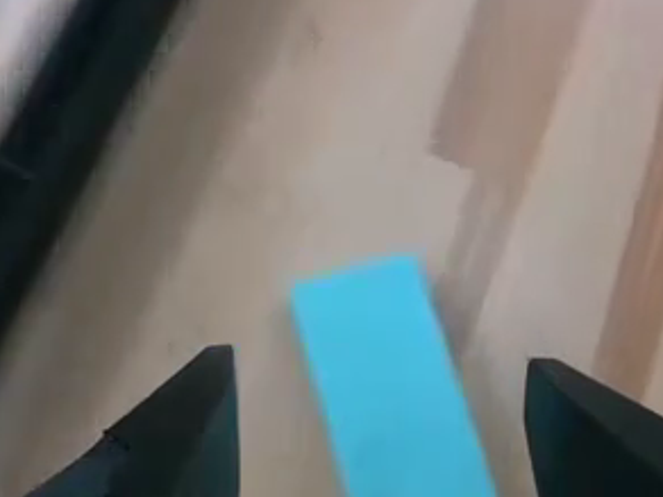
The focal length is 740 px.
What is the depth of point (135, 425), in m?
0.079
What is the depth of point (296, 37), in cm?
19.0
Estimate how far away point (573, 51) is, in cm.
19.7
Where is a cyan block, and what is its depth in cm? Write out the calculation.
Location: (407, 450)
Edge pixels: (327, 426), (456, 383)
Size in pixels = √((456 - 327)² + (426 - 383)²) = 136 px
Real size ≈ 2.9 cm
Depth = focal length · real size / size in pixels = 740 · 2.9 / 136 = 15.8 cm
